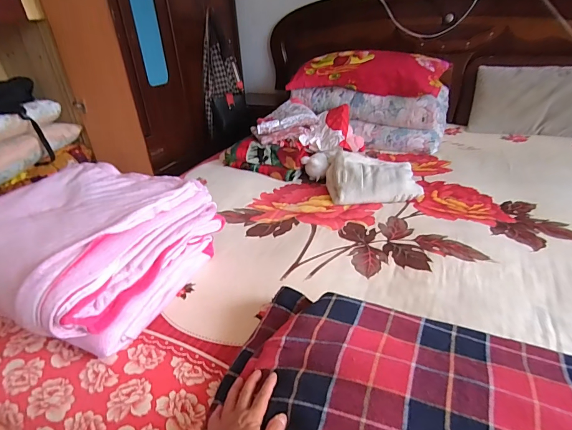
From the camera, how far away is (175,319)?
77.3 cm

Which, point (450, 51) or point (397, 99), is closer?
point (397, 99)

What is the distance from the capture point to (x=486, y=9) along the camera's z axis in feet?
5.092

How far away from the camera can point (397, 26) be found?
171.2 centimetres

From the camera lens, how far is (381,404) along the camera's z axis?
48.3cm

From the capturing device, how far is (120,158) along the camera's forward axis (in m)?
1.521

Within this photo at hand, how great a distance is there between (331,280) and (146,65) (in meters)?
1.462

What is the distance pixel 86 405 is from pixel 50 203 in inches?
18.30

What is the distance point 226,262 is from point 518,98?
1.462m

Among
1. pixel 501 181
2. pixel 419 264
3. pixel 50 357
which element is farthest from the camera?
pixel 501 181

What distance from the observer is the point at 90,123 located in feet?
4.904

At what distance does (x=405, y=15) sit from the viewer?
170.9 centimetres

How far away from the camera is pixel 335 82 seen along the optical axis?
1.515 metres

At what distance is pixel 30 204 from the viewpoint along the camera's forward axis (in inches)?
32.80

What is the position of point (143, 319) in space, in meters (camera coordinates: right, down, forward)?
(-0.298, 0.217, 0.746)

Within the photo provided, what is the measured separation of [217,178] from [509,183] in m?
1.081

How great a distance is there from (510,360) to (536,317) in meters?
0.266

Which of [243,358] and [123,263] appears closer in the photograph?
[243,358]

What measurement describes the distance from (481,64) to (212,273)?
5.067ft

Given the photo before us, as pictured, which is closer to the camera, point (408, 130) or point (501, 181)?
point (501, 181)

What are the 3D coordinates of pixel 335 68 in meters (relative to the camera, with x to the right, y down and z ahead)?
(0.213, -0.629, 1.494)

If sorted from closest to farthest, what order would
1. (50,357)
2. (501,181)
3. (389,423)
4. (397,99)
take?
1. (389,423)
2. (50,357)
3. (501,181)
4. (397,99)

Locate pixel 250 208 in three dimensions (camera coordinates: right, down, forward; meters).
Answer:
(-0.117, -0.023, 1.171)
